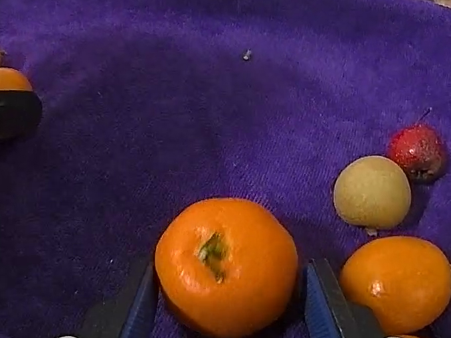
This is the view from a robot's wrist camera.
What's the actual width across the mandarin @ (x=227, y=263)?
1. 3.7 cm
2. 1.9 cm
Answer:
1. 3.7 cm
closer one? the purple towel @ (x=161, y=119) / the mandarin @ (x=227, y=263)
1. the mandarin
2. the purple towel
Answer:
1. the mandarin
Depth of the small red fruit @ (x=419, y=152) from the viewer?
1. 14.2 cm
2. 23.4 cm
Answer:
1. 14.2 cm
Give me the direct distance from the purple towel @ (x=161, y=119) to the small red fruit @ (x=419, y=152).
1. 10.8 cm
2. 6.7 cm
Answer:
1. 10.8 cm
